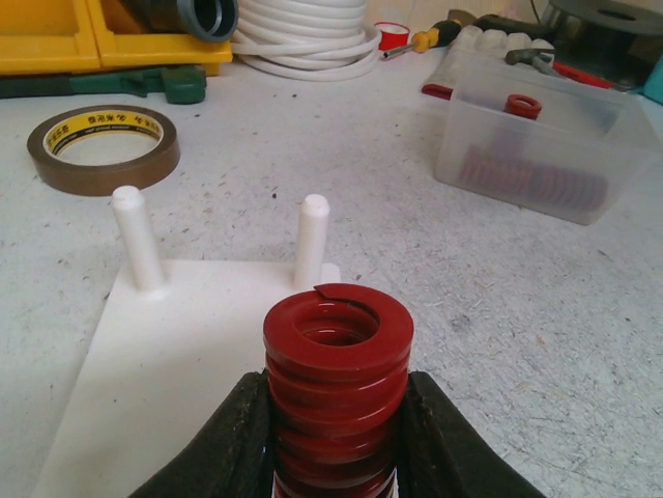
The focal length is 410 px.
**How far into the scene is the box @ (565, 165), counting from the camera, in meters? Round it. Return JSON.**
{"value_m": 0.29}

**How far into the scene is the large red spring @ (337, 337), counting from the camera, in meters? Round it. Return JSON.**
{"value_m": 0.10}

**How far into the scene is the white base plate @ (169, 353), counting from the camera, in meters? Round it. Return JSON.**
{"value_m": 0.19}

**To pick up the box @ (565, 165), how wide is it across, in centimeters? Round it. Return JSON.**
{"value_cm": 14}

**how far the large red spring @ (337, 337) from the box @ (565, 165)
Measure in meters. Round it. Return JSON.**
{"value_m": 0.27}

